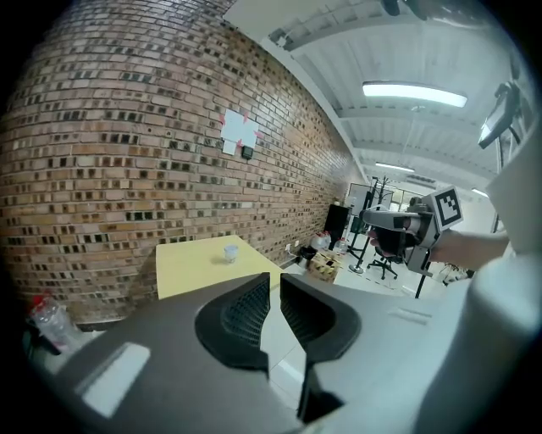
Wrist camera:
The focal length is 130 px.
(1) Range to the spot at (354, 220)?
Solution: 3.12m
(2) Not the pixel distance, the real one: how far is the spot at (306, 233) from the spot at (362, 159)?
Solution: 4.00m
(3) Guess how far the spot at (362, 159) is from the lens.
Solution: 3.91m
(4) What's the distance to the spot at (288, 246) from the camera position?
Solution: 1.77m
